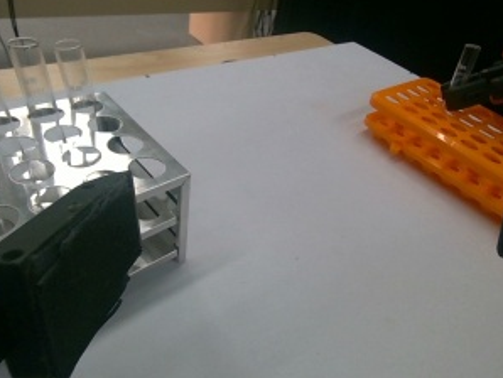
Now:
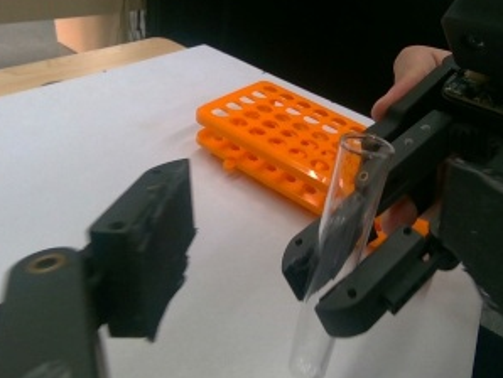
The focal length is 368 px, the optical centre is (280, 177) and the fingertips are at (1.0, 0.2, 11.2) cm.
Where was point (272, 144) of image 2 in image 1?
[443, 133]
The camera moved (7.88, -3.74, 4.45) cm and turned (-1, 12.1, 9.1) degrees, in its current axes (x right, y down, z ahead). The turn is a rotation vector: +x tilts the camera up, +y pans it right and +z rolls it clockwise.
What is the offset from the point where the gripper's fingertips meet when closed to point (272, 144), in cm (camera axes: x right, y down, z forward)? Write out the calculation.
In image 1: (443, 133)
Lens distortion: small
Corrected for the turn = (443, 133) rotated by (1, -12.1, -9.1) degrees = (349, 112)
Parallax in x = 349 - 272 = 77 px
Pixels from centre = 349 - 280 = 69 px
Depth = (focal length · move right - pixels from centre · move ahead) / parallax = (368 · 7.88 - 69 · 4.45) / 77 = (2899.84 - 307.05) / 77 = 2592.79 / 77 = 33.7 cm
Right of the camera = (x - centre x) · depth / focal length = (272 - 280) · 33.7 / 368 = -0.7 cm
Down from the camera = (y - centre y) · depth / focal length = (144 - 177) · 33.7 / 368 = -3.0 cm
From the fingertips = (right, down, depth) - fingertips = (-0.7, -3.0, 33.7) - (1.0, 0.2, 11.2) = (-1.7, -3.2, 22.5) cm
Is that point where the fingertips would close? no
